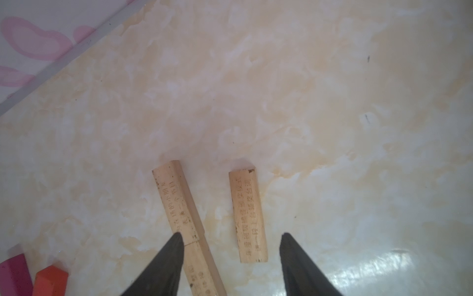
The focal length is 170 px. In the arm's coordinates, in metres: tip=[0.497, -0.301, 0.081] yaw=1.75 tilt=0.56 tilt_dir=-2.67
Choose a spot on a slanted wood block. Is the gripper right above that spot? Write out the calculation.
Slanted wood block: at (199, 266)
Where the gripper would land: (242, 212)
Gap right in the picture ≈ -0.039 m
Gap up in the picture ≈ -0.049 m
Picture right, in the arm's axes = (cos(yaw), sin(yaw)) = (cos(1.75), sin(1.75)) = (-0.178, 0.984)
Picture up, in the arm's axes = (-sin(yaw), cos(yaw)) = (-0.984, -0.178)
Move = gap right · picture right + gap up · picture up = -0.039 · (-0.178, 0.984) + (-0.049) · (-0.984, -0.178) = (0.055, -0.030) m
New position = tip + move = (0.497, -0.301) + (0.055, -0.030) = (0.552, -0.331) m
Distance to move = √(0.055² + (-0.030)²) = 0.063 m
Lined up (within 0.02 m)? 0.063 ≥ 0.02, so no
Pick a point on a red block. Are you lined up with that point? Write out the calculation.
Red block: at (51, 278)
Where the gripper would land: (242, 212)
Gap right in the picture ≈ -0.223 m
Gap up in the picture ≈ -0.085 m
Picture right, in the arm's axes = (cos(yaw), sin(yaw)) = (cos(1.75), sin(1.75)) = (-0.178, 0.984)
Picture up, in the arm's axes = (-sin(yaw), cos(yaw)) = (-0.984, -0.178)
Move = gap right · picture right + gap up · picture up = -0.223 · (-0.178, 0.984) + (-0.085) · (-0.984, -0.178) = (0.123, -0.204) m
New position = tip + move = (0.497, -0.301) + (0.123, -0.204) = (0.620, -0.505) m
Distance to move = √(0.123² + (-0.204)²) = 0.238 m
Lined up (within 0.02 m)? 0.238 ≥ 0.02, so no
